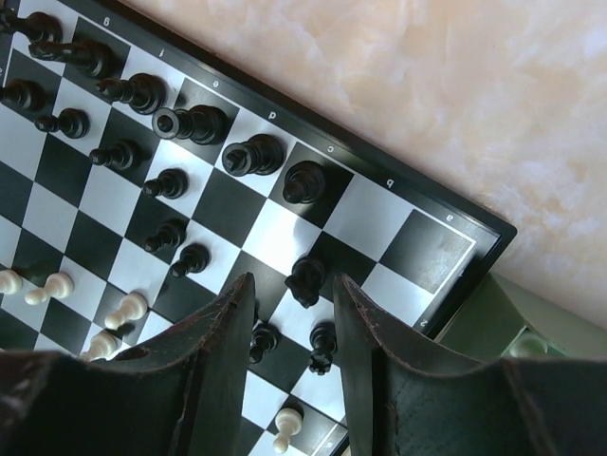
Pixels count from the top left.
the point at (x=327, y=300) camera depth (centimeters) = 19
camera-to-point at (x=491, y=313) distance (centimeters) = 16
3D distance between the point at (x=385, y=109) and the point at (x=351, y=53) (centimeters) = 3
